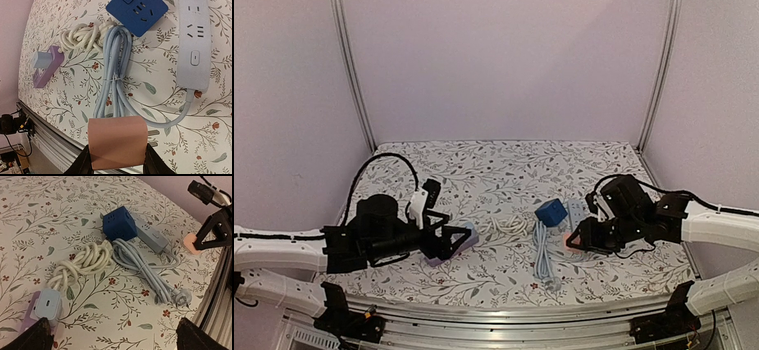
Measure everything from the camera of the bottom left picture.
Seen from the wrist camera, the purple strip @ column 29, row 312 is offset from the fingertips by 12.5 centimeters left.
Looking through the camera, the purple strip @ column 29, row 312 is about 20.5 centimeters away.
